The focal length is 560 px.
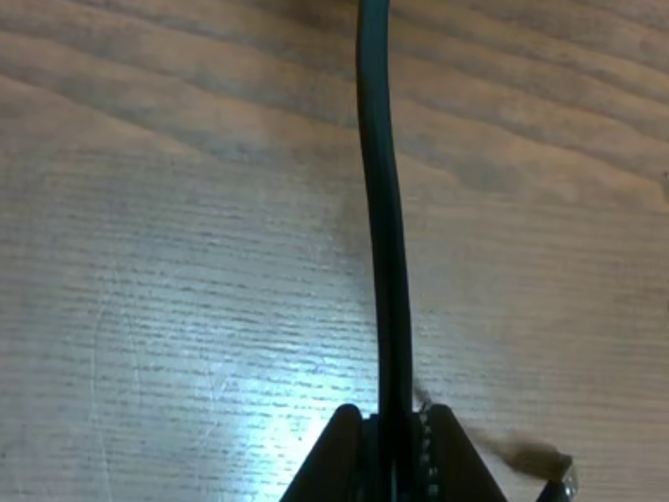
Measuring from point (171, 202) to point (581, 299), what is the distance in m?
0.154

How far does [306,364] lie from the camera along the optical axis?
208 millimetres

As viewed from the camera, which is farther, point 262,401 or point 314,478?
point 262,401

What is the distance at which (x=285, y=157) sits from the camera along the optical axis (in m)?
0.189

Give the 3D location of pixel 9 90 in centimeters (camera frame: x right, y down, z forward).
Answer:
(-9.9, -4.9, 18.1)

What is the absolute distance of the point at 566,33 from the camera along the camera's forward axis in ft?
0.601

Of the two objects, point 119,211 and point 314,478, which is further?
point 119,211

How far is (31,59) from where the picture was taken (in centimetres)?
17.9

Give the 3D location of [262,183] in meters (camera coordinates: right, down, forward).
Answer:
(-0.023, -0.023, 0.191)

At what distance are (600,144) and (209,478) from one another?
19.1 cm

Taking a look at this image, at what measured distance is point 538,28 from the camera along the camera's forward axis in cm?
18.2

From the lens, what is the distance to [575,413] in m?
0.220

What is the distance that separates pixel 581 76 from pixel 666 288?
91 millimetres

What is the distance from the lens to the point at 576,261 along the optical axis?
204 millimetres

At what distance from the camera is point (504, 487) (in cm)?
22.6

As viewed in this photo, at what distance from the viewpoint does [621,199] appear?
0.652ft

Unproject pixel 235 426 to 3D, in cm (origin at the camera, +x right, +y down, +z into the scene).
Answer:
(-3.6, 6.5, 21.3)

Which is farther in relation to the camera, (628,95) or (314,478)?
(628,95)

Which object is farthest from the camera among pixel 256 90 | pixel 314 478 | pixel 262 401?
pixel 262 401

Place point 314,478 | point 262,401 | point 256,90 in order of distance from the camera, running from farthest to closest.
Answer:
1. point 262,401
2. point 256,90
3. point 314,478

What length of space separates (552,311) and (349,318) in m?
0.078

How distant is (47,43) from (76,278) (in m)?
0.074

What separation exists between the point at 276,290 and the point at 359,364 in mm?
42
